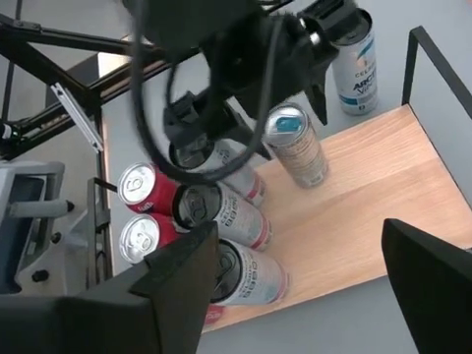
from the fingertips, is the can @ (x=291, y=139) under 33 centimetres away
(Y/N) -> Y
